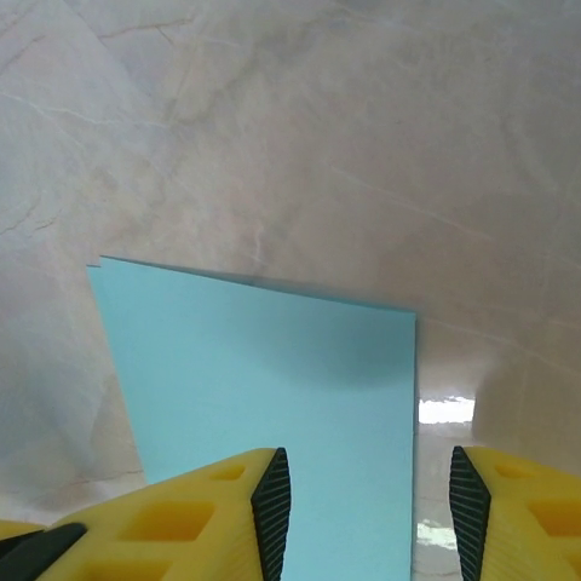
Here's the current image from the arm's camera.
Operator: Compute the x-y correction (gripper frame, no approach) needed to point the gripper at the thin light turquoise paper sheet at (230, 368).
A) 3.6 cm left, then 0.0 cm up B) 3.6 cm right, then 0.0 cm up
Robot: A)
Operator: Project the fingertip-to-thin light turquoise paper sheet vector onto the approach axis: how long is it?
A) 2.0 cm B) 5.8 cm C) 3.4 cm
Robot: C)
